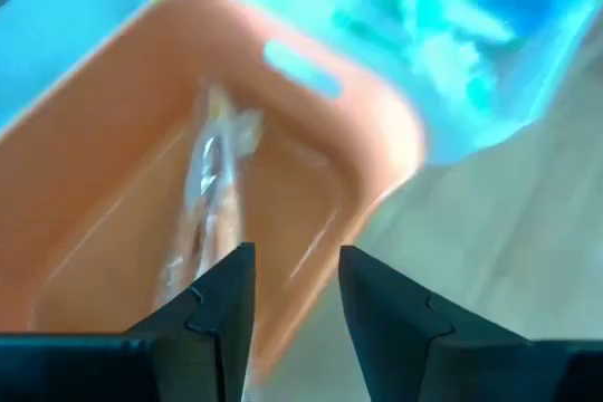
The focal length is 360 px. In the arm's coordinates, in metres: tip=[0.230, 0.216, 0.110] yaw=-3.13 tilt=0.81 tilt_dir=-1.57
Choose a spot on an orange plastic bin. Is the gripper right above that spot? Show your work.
Orange plastic bin: pixel (41, 228)
Spot straight below the gripper: (282, 318)
Gap right in the image ≈ -0.119 m
Gap up in the image ≈ 0.035 m
Image right, in the arm's axes = (cos(yaw), sin(yaw)) = (cos(-3.13), sin(-3.13)) = (-1.000, -0.012)
Image up, in the arm's axes = (-sin(yaw), cos(yaw)) = (0.012, -1.000)
Move = gap right × image right + gap up × image up = -0.119 × (-1.000, -0.012) + 0.035 × (0.012, -1.000) = (0.119, -0.034) m
Target = tip + move = (0.230, 0.216) + (0.119, -0.034) = (0.349, 0.182) m
Distance to move = √(0.119² + (-0.034)²) = 0.124 m
Lined up (within 0.02 m)? 0.124 ≥ 0.02, so no
